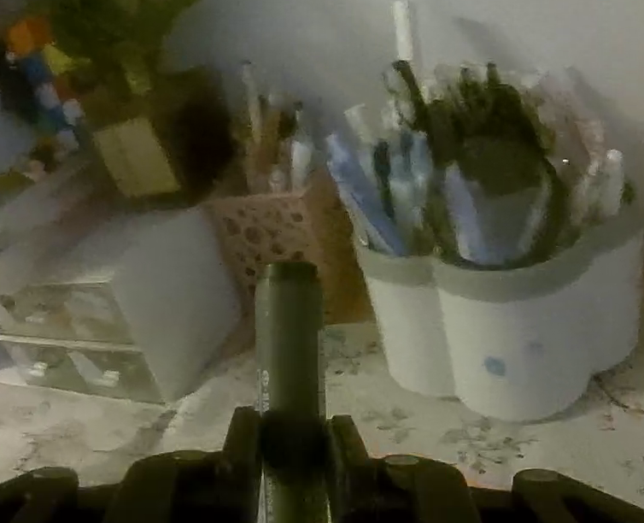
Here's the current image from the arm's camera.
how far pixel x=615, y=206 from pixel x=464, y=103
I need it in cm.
8.4 cm
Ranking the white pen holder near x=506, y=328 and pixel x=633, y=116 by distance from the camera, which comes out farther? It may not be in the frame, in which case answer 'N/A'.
Pixel x=633, y=116
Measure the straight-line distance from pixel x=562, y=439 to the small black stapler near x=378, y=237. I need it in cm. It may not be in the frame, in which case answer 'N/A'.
N/A
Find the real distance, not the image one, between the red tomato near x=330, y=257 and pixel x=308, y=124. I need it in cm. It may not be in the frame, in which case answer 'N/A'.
N/A
